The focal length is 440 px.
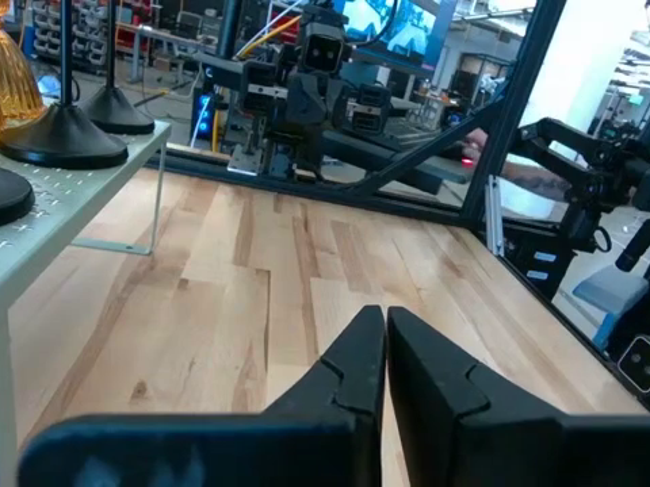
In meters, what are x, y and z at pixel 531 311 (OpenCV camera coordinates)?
(0.214, 0.071, 0.441)

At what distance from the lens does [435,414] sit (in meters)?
0.067

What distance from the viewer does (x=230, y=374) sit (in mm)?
271

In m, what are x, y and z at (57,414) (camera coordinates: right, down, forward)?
(-0.134, 0.086, 0.223)

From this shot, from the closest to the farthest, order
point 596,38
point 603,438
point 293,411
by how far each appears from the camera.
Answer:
point 603,438 < point 293,411 < point 596,38

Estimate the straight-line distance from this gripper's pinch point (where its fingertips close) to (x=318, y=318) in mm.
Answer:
235

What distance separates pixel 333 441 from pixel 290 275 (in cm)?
34.7

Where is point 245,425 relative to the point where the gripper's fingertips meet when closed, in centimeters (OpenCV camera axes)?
(-2.2, -0.5, -7.3)

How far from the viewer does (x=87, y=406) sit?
231 millimetres

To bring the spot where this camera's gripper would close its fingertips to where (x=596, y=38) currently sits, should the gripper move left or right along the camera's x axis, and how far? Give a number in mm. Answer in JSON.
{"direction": "right", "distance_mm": 1566}

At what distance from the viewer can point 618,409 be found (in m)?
0.348

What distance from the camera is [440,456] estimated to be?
0.065 m

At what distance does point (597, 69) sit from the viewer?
2.527 metres

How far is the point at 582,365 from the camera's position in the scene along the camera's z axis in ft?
1.254

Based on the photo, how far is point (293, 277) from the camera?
37.8 cm

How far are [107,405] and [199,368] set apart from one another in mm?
52

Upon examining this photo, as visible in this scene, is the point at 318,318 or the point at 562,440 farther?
the point at 318,318

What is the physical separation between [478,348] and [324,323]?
13.7 cm

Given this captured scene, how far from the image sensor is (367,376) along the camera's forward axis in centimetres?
6.8

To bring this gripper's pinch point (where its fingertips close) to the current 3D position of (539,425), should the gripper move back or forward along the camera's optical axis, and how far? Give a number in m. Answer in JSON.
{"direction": "back", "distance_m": 0.070}

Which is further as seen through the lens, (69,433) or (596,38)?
(596,38)

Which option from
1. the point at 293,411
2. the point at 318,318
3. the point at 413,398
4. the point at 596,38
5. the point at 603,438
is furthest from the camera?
the point at 596,38

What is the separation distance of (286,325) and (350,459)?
0.291m

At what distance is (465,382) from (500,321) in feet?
1.230

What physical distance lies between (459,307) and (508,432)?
1.257 ft

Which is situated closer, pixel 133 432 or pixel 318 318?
pixel 133 432

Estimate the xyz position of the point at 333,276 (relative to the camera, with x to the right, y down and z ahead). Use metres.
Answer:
(0.008, 0.030, 0.397)
